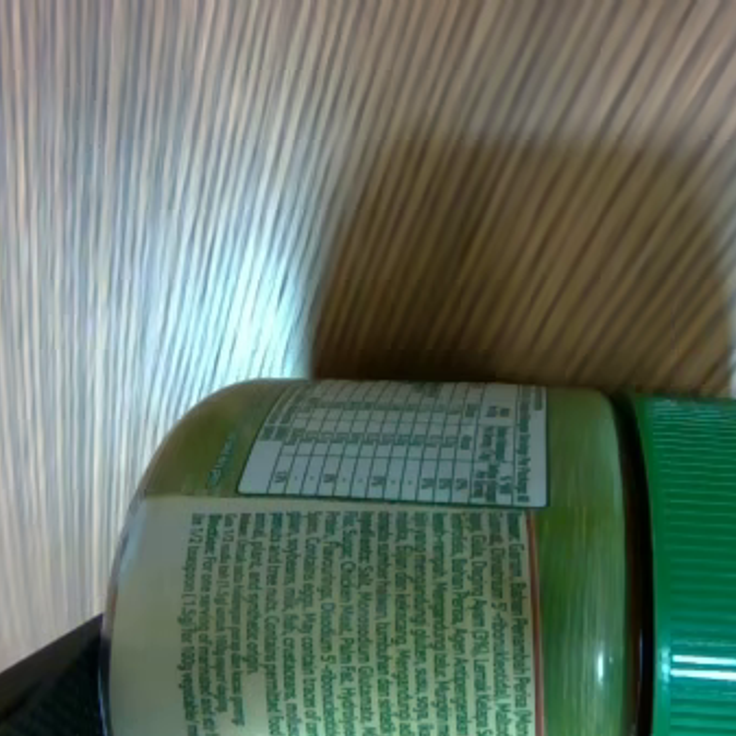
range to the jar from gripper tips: 2.4cm.
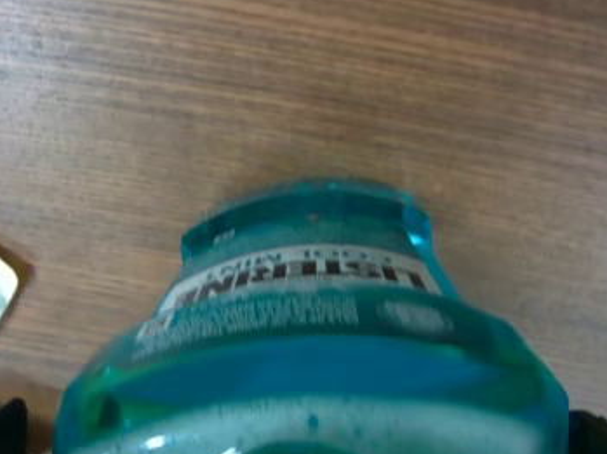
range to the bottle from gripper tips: 2.7cm.
